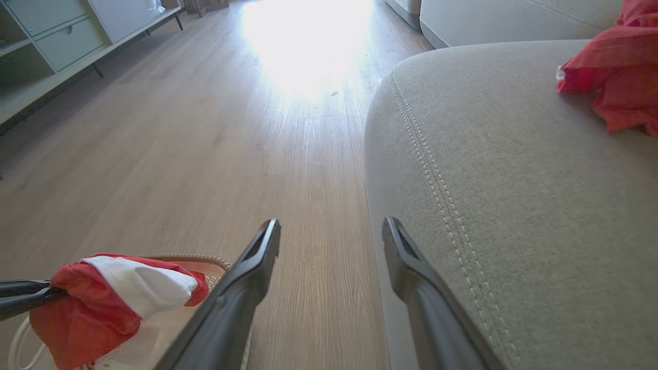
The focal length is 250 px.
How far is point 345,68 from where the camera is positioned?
117.6 centimetres

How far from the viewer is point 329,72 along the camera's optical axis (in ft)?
3.784

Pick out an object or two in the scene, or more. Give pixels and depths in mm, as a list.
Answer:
- light cabinet (62, 35): 1044 mm

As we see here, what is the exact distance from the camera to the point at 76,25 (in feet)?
3.616

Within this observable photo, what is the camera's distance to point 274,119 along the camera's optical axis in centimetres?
92.1

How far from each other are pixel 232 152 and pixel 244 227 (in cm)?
31.2

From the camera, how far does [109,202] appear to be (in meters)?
0.714

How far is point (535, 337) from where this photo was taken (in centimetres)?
12.2

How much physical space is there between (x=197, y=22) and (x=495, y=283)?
2.758 m

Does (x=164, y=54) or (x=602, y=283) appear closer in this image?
(x=602, y=283)

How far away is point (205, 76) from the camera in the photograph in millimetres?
1275

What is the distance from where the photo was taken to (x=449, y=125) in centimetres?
24.3

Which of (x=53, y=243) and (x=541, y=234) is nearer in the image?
(x=541, y=234)

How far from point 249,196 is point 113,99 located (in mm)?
1089

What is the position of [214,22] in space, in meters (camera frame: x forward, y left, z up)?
(2.069, 0.949, 1.343)

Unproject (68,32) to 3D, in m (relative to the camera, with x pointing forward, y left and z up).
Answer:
(1.068, 1.165, 0.684)

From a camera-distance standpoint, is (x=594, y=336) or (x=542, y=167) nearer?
(x=594, y=336)

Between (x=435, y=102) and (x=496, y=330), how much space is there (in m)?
0.222
